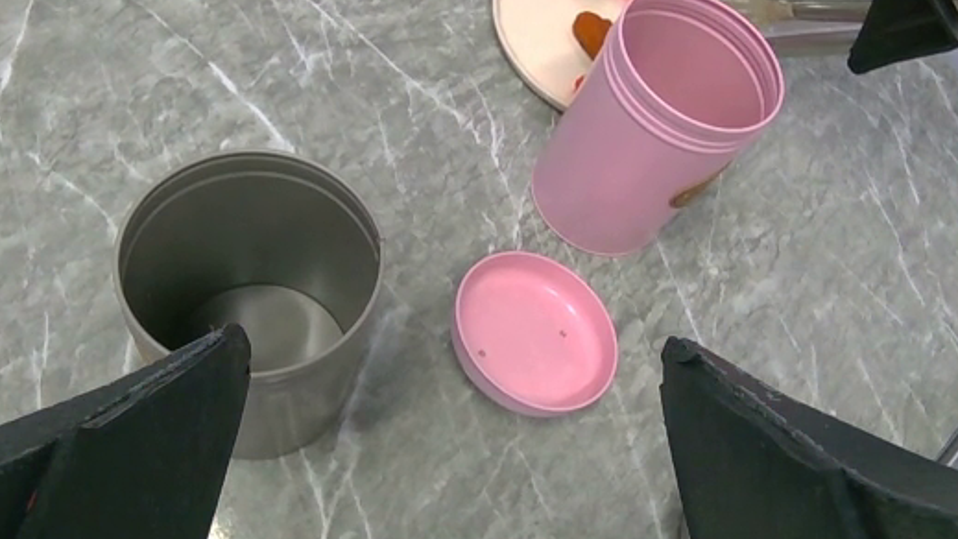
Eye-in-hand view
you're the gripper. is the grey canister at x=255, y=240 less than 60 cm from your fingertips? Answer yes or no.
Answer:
yes
